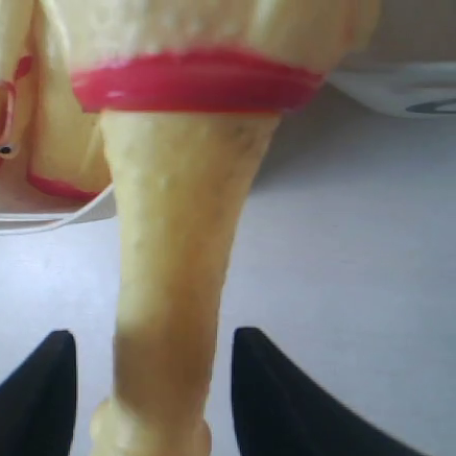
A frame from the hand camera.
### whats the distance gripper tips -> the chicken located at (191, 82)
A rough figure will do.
Approximately 6 cm.

